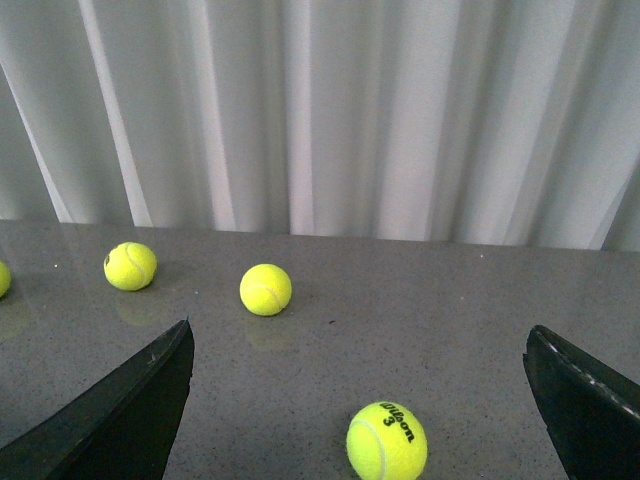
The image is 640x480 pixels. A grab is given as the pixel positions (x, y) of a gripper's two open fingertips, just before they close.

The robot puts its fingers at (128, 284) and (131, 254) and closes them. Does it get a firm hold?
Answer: Yes

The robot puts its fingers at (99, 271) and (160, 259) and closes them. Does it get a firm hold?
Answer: Yes

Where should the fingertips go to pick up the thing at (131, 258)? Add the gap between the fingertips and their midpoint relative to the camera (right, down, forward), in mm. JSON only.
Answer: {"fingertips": [[97, 269], [160, 267]], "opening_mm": 87, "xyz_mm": [-271, 33, 562]}

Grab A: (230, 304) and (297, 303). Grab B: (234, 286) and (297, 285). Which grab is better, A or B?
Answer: B

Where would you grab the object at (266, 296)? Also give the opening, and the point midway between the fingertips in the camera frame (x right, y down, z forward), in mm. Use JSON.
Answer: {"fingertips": [[232, 293], [298, 290]], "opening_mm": 86, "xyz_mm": [-72, 62, 527]}

